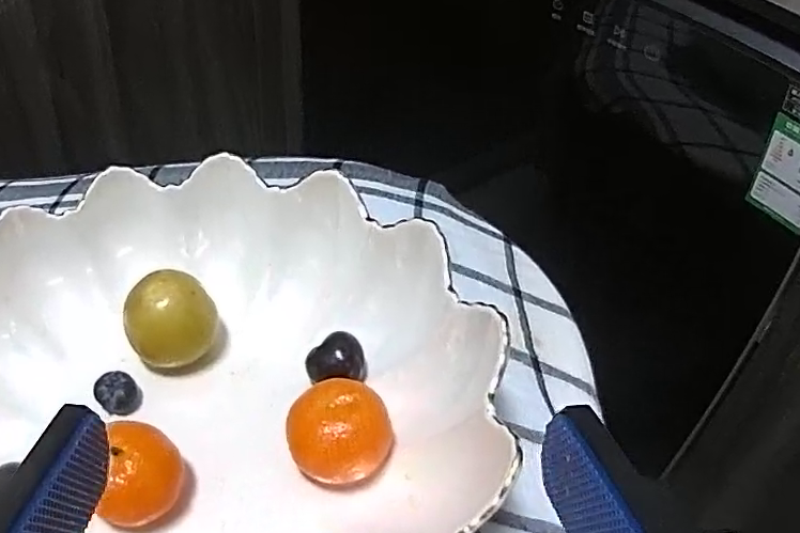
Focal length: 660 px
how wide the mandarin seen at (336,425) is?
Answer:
1.7 inches
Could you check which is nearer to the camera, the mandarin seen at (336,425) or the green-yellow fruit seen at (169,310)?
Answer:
the mandarin
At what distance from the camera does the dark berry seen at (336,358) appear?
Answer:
12.0 inches
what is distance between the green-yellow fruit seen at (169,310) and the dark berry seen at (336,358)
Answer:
3.3 inches
